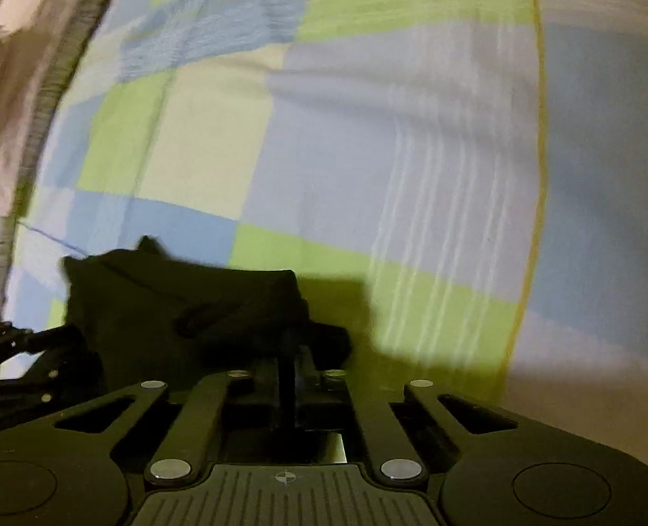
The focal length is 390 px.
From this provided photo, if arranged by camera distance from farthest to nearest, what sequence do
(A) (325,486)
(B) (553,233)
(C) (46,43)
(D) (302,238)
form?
1. (C) (46,43)
2. (D) (302,238)
3. (B) (553,233)
4. (A) (325,486)

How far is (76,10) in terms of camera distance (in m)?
0.513

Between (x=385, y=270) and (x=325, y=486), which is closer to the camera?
(x=325, y=486)

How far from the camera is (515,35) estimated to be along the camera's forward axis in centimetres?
15.7

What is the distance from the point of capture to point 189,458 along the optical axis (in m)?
0.058

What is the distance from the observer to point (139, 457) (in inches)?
2.50

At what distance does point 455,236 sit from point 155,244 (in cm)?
21.4

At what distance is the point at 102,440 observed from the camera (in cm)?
5.8

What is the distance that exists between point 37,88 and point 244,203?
0.615m

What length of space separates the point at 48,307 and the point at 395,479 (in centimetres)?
47.6

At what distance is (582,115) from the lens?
13.7 centimetres

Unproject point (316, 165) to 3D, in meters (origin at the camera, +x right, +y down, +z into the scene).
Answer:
(-0.004, -0.055, 0.216)

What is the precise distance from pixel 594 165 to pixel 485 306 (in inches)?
3.14

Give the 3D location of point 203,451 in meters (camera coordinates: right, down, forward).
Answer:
(-0.021, 0.034, 0.061)

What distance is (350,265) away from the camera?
0.192 metres

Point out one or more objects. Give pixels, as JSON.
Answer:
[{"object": "garment", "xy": [192, 302]}]

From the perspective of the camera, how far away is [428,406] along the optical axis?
0.262 ft

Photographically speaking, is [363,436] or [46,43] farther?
[46,43]
